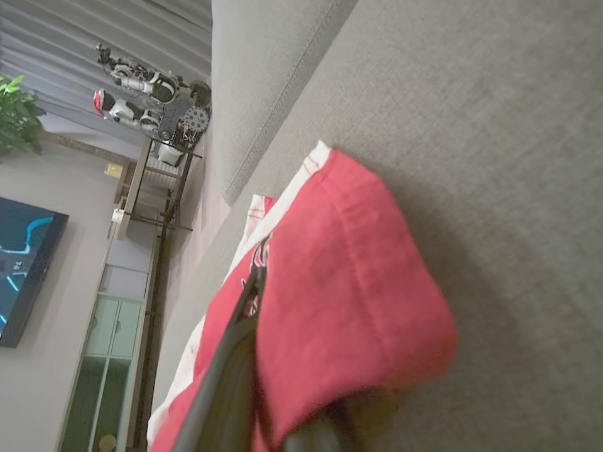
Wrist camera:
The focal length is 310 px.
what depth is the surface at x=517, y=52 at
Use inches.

4.6 inches or so.

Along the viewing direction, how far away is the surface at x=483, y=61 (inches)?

The camera is 5.0 inches from the surface at x=483, y=61.

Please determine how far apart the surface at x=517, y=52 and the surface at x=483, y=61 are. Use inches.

Somewhere around 0.5 inches.

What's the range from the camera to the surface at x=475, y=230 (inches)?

The depth is 4.3 inches.

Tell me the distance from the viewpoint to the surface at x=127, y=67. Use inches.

It's 95.6 inches away.

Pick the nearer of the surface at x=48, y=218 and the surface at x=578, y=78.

The surface at x=578, y=78 sits closer.

